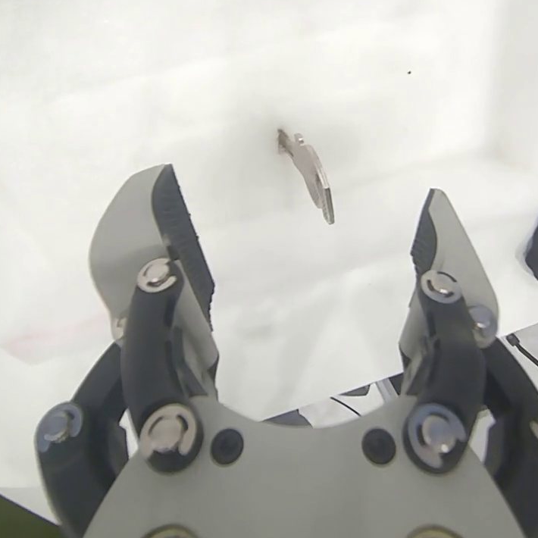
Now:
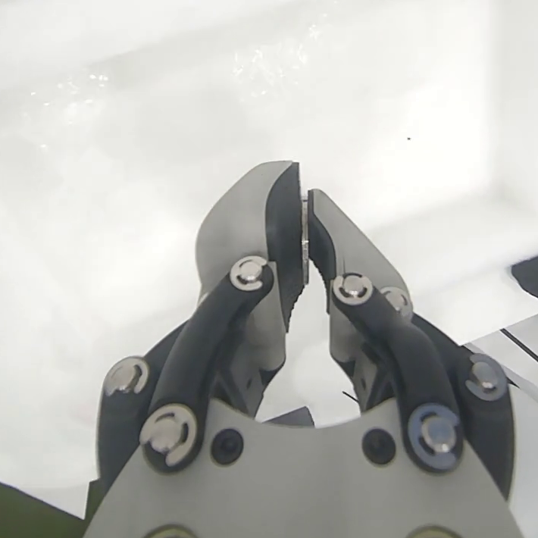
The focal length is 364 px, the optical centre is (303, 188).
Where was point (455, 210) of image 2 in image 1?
[457, 180]
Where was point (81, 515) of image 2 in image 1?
[58, 523]
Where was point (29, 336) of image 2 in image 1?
out of view
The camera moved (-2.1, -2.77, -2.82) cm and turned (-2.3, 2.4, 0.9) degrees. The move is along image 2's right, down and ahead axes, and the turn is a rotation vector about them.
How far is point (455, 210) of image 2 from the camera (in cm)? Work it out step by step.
Match in image 1: (457, 180)
Lens distortion: small
Corrected for the turn = (457, 180) rotated by (2.3, -2.4, -0.9) degrees = (439, 163)
Shift in y = 163 - 210 = -47 px
Pixels from centre = 163 - 188 = -25 px
Depth = (focal length * move down - pixels from centre * move ahead) / shift = (364 * (-2.77) - (-25) * (-2.82)) / (-47) = (-1008.28 - 70.5) / (-47) = -1078.78 / (-47) = 23.0 cm
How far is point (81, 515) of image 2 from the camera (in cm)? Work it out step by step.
Match in image 1: (58, 523)
Lens distortion: too large to triangulate
Depth by eye: about 43.5 cm
